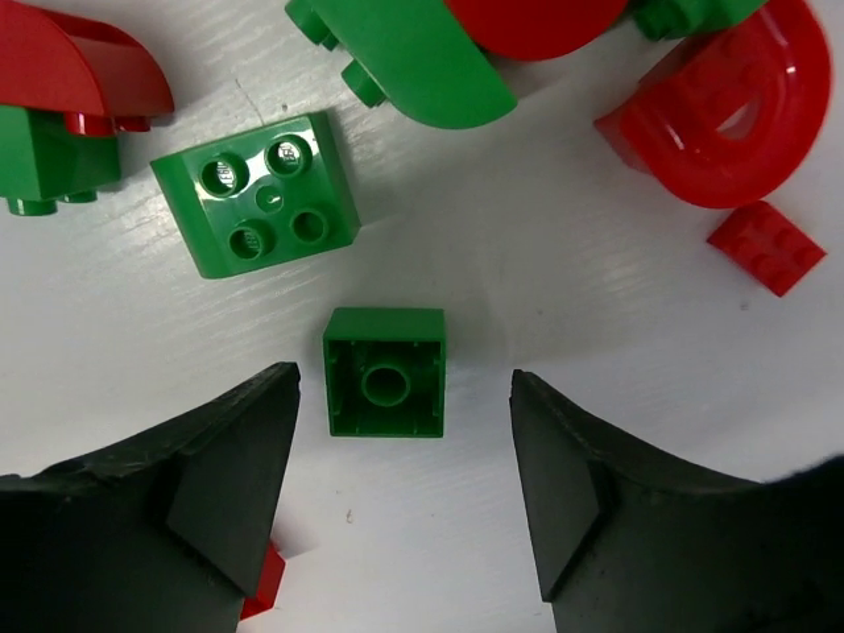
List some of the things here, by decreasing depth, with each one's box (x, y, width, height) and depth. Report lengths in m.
- green toy brick: [323, 307, 123, 131], 0.136 m
- red toy brick: [707, 202, 120, 95], 0.136 m
- green toy brick: [152, 113, 208, 165], 0.122 m
- red curved toy block: [596, 0, 236, 208], 0.115 m
- green toy brick: [0, 106, 121, 109], 0.110 m
- red curved toy block: [0, 0, 174, 136], 0.105 m
- green curved toy block: [285, 0, 232, 129], 0.099 m
- red curved toy block: [446, 0, 182, 61], 0.097 m

